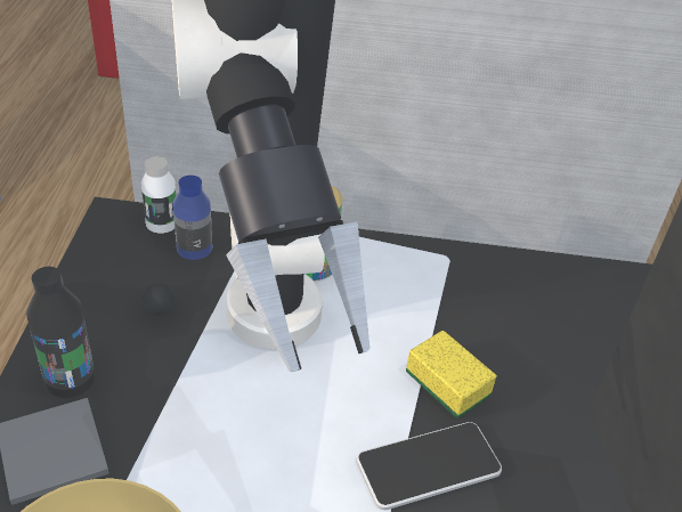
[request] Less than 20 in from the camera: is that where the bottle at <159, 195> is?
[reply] no
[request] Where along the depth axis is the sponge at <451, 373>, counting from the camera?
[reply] 37.9 in
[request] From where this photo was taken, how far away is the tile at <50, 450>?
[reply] 34.8 in
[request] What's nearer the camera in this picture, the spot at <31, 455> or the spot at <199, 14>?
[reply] the spot at <199, 14>
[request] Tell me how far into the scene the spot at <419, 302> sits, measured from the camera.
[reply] 43.2 in
